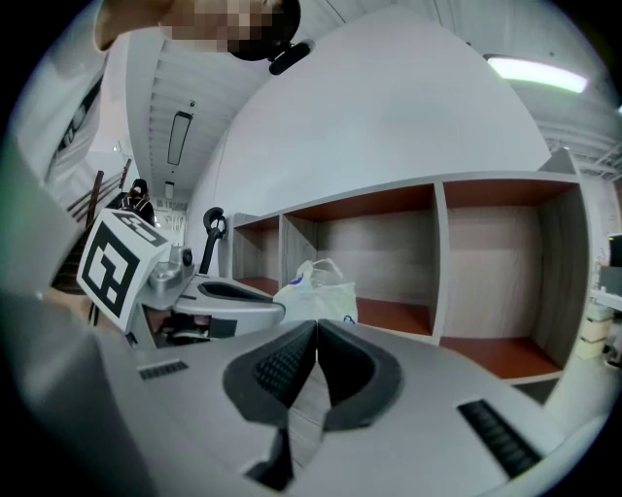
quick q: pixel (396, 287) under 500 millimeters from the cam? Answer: yes
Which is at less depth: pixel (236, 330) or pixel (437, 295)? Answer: Looks like pixel (236, 330).
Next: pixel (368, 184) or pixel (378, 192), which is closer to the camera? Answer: Pixel (378, 192) sits closer.
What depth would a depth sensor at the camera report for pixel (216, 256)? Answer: I'd say 1088 millimeters.
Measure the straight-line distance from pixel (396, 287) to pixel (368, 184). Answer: Estimated: 254 millimeters.
